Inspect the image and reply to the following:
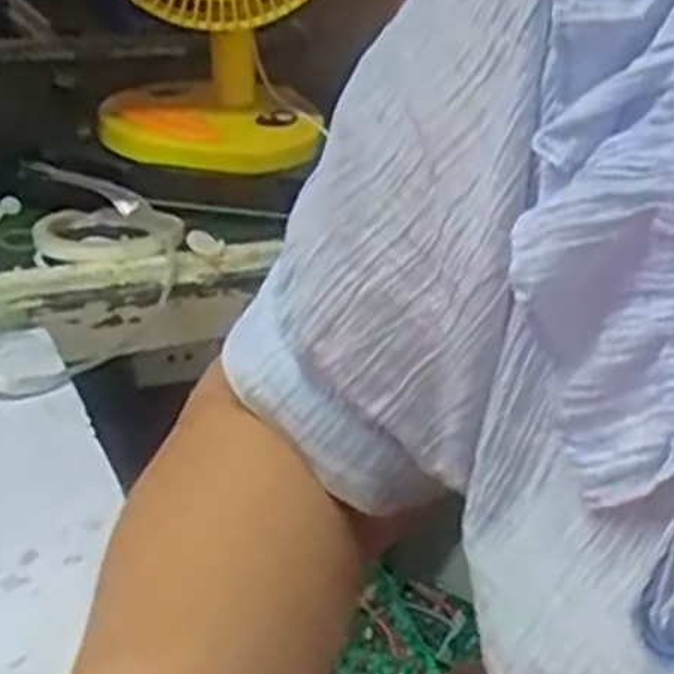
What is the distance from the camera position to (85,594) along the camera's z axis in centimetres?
46.4

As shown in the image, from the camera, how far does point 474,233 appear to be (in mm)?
295

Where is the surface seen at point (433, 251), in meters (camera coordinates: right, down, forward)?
(0.028, -0.025, 0.317)

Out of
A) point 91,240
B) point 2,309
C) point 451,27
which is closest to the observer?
point 451,27

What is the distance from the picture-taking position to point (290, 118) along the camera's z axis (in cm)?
94.5

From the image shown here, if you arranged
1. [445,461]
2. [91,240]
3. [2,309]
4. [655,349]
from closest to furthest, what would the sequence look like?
[655,349], [445,461], [2,309], [91,240]

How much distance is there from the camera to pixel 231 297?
695mm

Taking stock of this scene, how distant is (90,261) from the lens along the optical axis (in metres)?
0.698

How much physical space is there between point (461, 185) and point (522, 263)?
0.047 metres

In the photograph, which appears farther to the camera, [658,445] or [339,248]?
[339,248]

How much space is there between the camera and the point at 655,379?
25.6cm

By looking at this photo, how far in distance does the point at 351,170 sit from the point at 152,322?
368 millimetres

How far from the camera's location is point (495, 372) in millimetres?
309

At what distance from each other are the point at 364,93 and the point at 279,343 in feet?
0.284

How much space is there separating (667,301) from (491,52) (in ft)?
0.292

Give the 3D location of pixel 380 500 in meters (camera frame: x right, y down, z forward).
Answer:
(0.015, 0.055, 0.364)

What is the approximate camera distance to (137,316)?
0.669 meters

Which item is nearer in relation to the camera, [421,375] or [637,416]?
[637,416]

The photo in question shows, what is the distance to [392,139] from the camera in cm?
32.3

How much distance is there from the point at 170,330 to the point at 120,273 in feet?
0.161

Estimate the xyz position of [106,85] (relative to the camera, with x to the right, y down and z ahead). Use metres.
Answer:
(-0.225, -0.246, 1.052)

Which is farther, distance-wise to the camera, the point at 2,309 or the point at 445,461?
the point at 2,309
